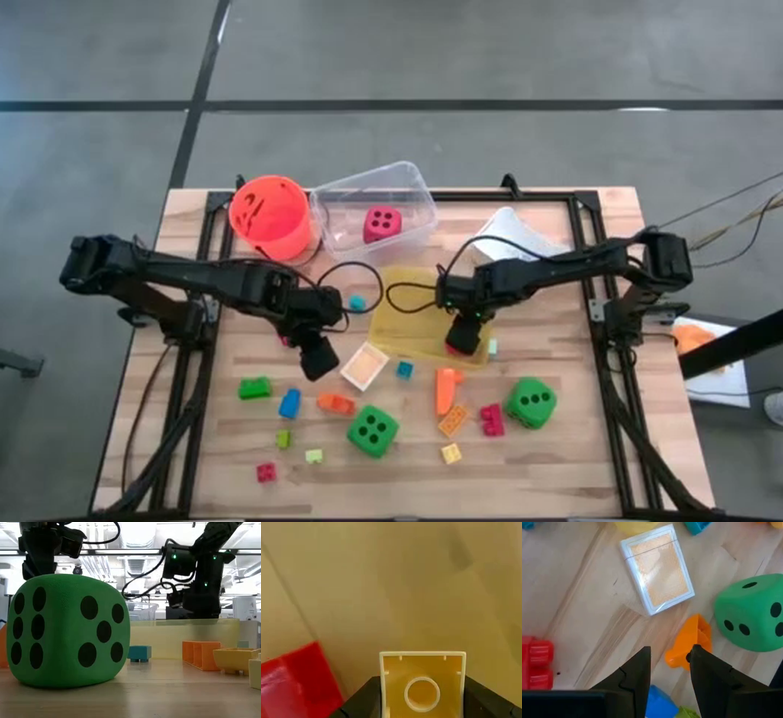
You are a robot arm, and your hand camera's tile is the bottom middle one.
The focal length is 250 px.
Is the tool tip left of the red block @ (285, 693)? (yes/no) No.
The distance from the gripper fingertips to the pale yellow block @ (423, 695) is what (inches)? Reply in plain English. The pale yellow block @ (423, 695) lies roughly 0.4 inches from the fingertips.
